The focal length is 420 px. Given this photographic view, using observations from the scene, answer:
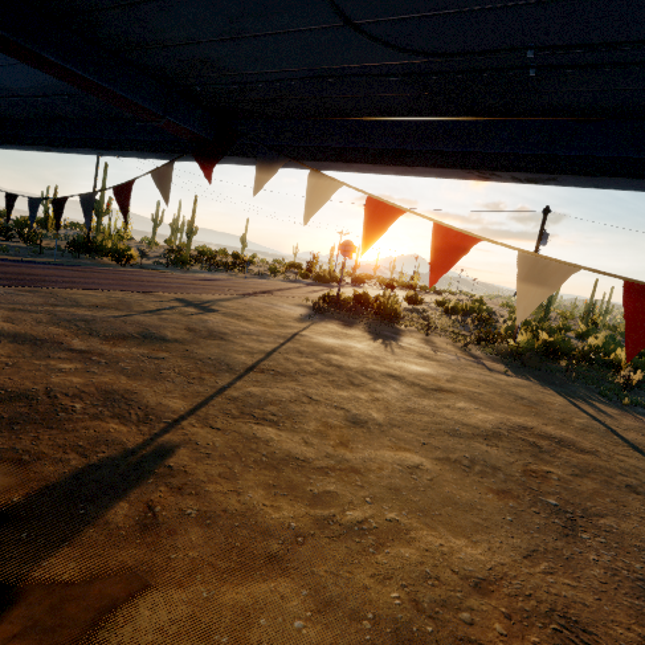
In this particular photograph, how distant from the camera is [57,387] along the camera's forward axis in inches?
319

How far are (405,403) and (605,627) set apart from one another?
6.92 m

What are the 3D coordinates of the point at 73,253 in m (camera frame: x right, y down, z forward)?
(-16.94, -4.69, 28.82)

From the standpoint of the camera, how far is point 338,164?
2930 mm

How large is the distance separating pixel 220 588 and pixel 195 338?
10208mm

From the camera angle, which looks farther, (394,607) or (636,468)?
(636,468)

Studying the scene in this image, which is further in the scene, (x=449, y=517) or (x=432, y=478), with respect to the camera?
(x=432, y=478)

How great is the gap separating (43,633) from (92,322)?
35.5ft

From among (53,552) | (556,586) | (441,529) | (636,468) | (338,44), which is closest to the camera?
(338,44)

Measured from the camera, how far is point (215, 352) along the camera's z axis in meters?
12.6

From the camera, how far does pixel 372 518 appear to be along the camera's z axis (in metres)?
5.95

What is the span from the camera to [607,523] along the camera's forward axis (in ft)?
23.1

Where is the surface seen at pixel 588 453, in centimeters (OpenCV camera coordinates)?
(646, 318, 1029)

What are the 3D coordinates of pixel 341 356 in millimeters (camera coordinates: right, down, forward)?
(658, 1221, 15038)

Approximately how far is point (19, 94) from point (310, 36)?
339 cm

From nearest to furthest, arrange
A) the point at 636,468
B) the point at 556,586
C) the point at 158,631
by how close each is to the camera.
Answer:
1. the point at 158,631
2. the point at 556,586
3. the point at 636,468

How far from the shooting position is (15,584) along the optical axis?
383cm

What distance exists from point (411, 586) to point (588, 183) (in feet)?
14.6

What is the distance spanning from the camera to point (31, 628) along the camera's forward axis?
3.43 metres

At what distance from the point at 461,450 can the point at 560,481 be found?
1.92 meters

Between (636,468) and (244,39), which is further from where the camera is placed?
(636,468)

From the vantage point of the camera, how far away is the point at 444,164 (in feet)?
8.26

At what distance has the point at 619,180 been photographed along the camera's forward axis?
7.09ft
